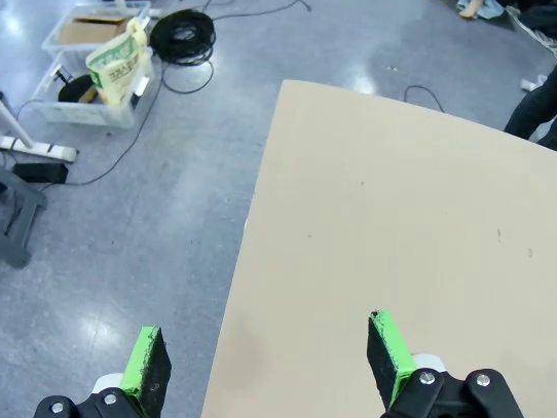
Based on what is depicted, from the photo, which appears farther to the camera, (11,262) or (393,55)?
(393,55)

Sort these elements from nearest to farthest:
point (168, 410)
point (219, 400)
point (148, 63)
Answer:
point (219, 400)
point (168, 410)
point (148, 63)

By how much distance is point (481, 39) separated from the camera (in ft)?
6.345

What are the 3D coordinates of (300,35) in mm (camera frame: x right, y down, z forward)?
(112, -942, 1863)

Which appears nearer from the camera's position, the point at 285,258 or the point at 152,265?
the point at 285,258

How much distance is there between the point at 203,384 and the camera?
1.184 meters

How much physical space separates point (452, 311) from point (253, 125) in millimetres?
1362

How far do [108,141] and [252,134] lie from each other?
0.681 m

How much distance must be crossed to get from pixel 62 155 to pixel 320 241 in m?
1.584

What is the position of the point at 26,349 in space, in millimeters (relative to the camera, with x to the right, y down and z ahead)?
(-1059, 556, 1218)

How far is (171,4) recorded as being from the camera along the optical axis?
199.4 centimetres

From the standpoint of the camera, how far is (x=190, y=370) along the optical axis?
1205mm

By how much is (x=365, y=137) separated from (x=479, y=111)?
1546mm

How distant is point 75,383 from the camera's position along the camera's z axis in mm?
1172

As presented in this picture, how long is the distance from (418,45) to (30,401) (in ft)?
8.430

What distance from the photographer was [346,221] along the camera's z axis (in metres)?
0.429

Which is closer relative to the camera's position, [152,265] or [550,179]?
[550,179]

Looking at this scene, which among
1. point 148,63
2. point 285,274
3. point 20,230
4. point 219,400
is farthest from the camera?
point 148,63

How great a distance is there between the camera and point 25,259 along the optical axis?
1356mm

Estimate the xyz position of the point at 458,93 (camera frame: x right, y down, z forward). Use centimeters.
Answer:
(92.0, -61.2, 170.7)

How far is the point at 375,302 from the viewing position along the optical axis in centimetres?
38.9

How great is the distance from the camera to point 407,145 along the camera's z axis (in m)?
0.476

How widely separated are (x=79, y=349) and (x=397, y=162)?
1.342 meters
